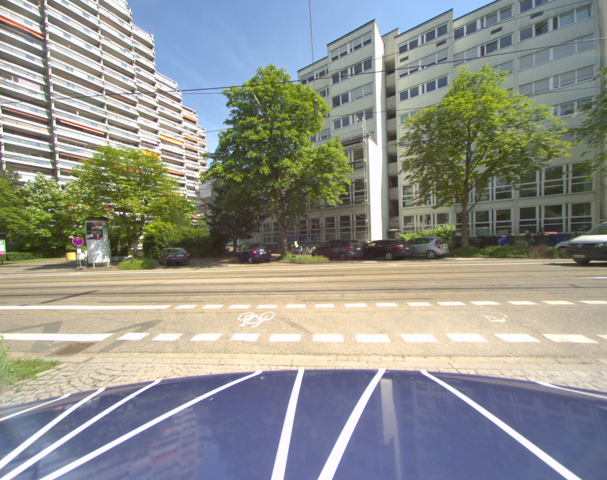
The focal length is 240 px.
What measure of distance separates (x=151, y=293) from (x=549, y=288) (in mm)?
12852

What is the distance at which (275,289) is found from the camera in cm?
810

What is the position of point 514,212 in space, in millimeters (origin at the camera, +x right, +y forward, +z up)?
(22038, 25241, 2768)

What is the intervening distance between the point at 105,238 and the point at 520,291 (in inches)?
1056

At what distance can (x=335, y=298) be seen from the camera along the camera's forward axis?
680 centimetres

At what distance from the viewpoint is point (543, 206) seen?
24112 mm

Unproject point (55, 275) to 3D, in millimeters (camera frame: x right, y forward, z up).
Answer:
(-17121, 16196, -2448)

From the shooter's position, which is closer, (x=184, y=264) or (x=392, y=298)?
(x=392, y=298)

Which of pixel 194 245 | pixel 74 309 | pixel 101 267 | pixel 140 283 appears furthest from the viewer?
pixel 194 245

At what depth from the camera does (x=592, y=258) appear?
1054 centimetres

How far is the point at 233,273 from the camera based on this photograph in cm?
1319

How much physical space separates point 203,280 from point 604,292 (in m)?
13.6

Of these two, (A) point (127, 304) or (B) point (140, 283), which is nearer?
(A) point (127, 304)

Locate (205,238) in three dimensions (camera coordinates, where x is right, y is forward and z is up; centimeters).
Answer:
(-1034, 2498, 9)

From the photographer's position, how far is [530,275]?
933 centimetres

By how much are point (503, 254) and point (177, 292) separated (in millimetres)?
18635

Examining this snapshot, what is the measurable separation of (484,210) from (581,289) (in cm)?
2351

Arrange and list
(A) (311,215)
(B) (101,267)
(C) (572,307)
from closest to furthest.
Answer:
(C) (572,307), (B) (101,267), (A) (311,215)

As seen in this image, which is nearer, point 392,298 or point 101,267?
point 392,298

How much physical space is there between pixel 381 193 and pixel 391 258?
13684 mm

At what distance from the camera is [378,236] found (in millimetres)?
26364

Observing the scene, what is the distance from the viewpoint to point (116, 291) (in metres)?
9.13

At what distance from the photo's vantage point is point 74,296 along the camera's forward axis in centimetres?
850
